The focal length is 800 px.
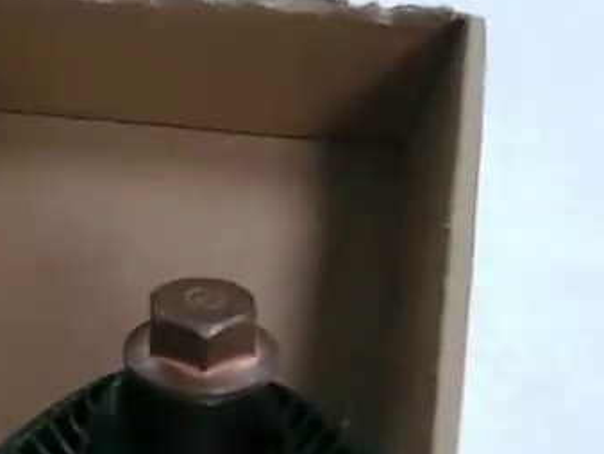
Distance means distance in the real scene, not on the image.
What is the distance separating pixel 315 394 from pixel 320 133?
6.6 centimetres

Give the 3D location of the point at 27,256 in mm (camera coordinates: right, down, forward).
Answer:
(-71, 7, 204)

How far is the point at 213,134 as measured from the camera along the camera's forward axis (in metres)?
0.214

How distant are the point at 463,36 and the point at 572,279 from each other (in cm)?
6.5

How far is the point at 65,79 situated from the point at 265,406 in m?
0.116

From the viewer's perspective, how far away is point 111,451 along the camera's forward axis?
0.389ft

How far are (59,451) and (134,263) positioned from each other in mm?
98

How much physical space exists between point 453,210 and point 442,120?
0.029 meters

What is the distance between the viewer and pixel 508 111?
0.710ft

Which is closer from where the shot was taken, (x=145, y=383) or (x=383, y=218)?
(x=145, y=383)

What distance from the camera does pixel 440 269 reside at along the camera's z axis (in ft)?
0.506

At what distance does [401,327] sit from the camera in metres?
0.176

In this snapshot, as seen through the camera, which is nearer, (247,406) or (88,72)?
(247,406)

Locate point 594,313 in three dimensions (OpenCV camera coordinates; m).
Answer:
(0.067, 0.020, 0.194)

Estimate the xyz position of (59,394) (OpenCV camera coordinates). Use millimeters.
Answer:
(-58, 40, 188)

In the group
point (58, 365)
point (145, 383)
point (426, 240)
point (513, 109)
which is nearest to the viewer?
point (145, 383)

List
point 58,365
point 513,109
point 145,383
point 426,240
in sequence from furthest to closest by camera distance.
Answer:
point 513,109 > point 58,365 > point 426,240 > point 145,383

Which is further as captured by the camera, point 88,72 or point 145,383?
point 88,72

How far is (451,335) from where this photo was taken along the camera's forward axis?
0.469 ft

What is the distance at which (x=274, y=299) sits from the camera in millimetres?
196

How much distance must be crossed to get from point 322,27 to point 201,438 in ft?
0.304

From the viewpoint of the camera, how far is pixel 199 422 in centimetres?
11.6

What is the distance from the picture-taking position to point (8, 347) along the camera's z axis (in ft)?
0.637
